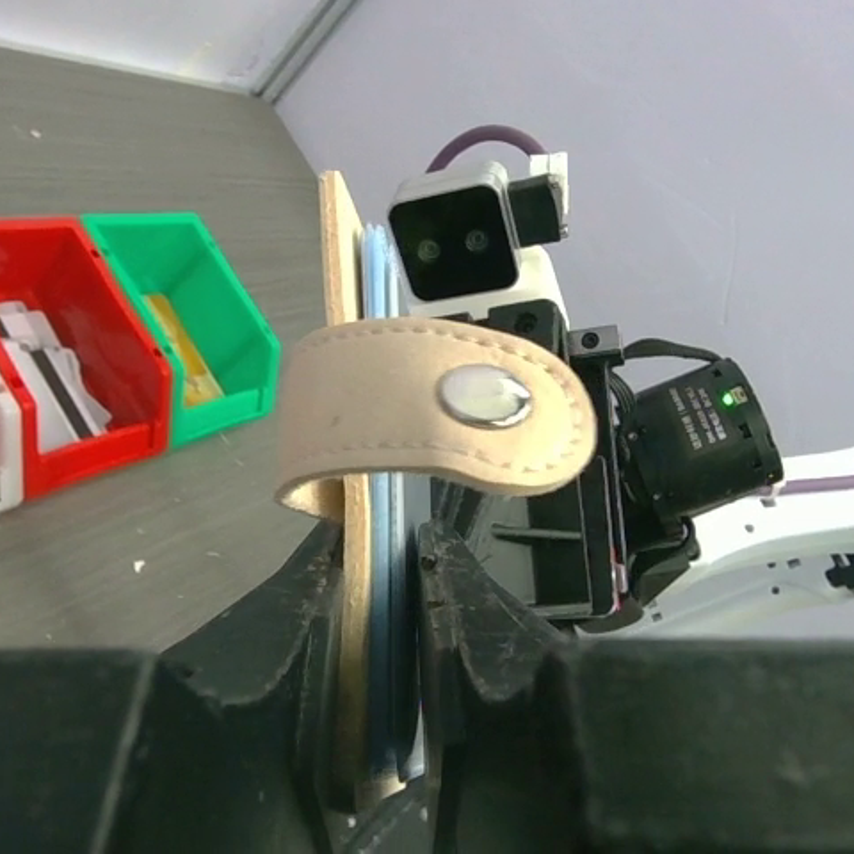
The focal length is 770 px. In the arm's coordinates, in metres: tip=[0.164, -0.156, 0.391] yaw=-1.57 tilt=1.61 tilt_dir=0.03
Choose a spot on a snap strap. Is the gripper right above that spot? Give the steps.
Snap strap: at (443, 418)
Where the gripper would land: left of the image
Error right in the image ≈ -0.019 m (measured in the arm's xy plane; from this camera angle, the point appears right of the landing spot)
Error up in the image ≈ -0.010 m
Image right, in the arm's axes = (cos(yaw), sin(yaw)) = (cos(-1.57), sin(-1.57)) = (0.001, -1.000)
Image up, in the arm's axes = (-sin(yaw), cos(yaw)) = (1.000, 0.001)
Move = error right × image right + error up × image up = -0.019 × (0.001, -1.000) + (-0.010) × (1.000, 0.001) = (-0.010, 0.019) m
Target = tip + move = (0.164, -0.156) + (-0.010, 0.019) = (0.154, -0.137) m
Distance to move = √((-0.010)² + 0.019²) = 0.021 m
Lined up (within 0.02 m)? 0.021 ≥ 0.02, so no
